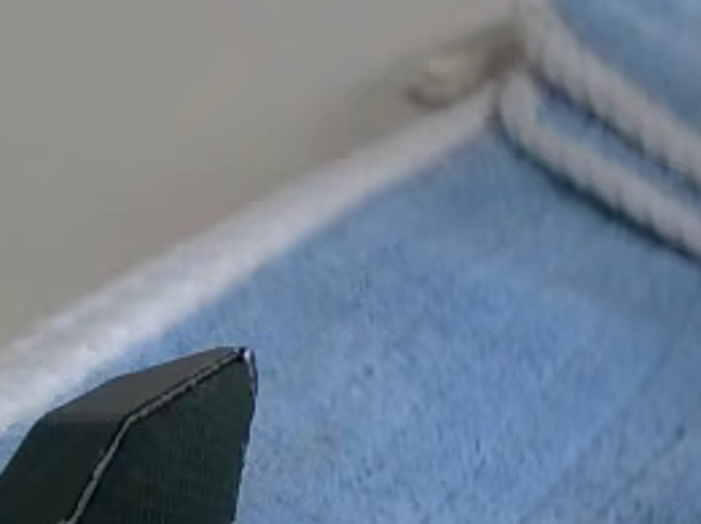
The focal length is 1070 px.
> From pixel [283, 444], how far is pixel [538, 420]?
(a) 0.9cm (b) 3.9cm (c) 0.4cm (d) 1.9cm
b
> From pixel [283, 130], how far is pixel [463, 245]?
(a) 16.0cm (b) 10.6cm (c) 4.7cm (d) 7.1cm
c
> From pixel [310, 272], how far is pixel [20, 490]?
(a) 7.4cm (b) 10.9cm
b
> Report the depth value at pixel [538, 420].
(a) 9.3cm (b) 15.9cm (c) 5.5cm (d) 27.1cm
b
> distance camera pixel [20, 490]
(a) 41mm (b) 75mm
b
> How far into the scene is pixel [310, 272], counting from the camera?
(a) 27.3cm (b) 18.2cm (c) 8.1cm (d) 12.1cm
b
